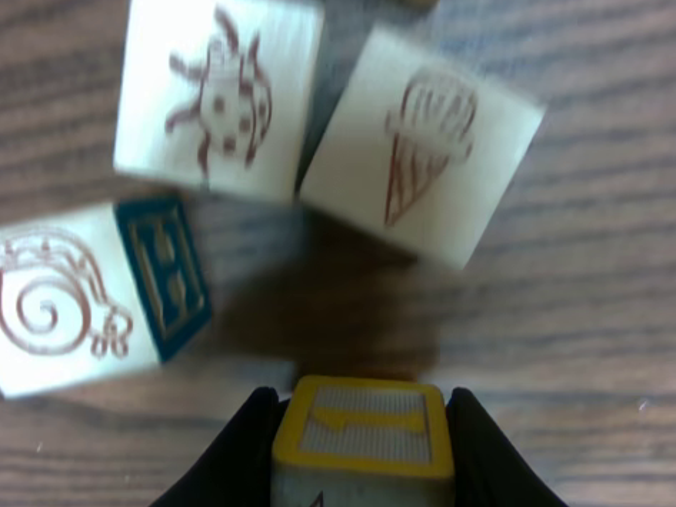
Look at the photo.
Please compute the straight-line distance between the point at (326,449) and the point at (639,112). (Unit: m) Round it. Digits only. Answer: 0.09
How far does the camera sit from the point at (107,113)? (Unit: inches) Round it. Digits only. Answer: 4
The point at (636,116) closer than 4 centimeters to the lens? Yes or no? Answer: no
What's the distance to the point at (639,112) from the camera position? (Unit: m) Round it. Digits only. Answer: 0.10
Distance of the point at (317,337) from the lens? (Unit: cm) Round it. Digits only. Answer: 11
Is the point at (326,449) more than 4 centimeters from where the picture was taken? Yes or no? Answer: yes
